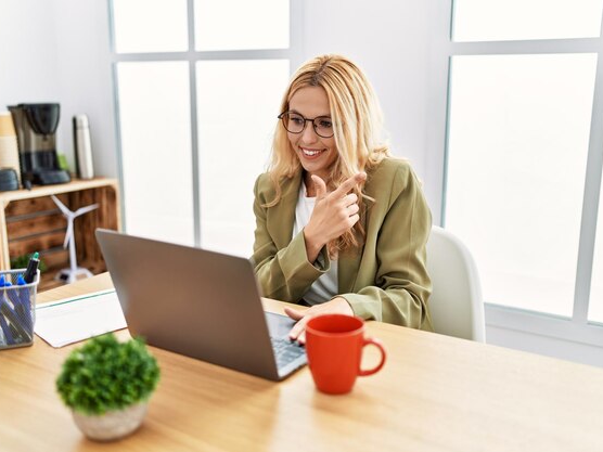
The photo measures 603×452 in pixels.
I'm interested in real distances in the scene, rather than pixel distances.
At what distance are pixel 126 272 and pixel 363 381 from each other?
1.36 feet

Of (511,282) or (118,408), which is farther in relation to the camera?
(511,282)

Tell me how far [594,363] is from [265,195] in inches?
51.6

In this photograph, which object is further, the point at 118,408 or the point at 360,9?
the point at 360,9

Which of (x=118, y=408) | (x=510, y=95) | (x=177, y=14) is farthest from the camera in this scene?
(x=177, y=14)

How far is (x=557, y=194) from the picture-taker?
7.02ft

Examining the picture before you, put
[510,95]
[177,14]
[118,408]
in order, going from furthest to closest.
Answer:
1. [177,14]
2. [510,95]
3. [118,408]

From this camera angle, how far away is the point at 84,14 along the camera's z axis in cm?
316

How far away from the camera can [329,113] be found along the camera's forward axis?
1.49 metres

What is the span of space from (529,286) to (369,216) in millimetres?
1062

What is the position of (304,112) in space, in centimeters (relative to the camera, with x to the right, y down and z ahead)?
(1, -28, 152)

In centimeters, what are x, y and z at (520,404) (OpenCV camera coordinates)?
(31, 25, 88)

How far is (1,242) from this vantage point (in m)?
2.74

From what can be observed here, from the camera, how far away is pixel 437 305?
1457 millimetres

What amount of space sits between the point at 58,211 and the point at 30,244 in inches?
9.0

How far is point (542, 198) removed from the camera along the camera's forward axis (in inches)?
85.7

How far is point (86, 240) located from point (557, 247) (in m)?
2.40

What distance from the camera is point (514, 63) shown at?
2.16m

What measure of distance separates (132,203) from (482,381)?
2.71m

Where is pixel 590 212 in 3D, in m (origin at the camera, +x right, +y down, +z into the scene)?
(0.96, -0.04, 2.06)

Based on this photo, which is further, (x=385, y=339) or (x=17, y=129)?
(x=17, y=129)

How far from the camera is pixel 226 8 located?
2.84 metres

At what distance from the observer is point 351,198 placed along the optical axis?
1343 mm
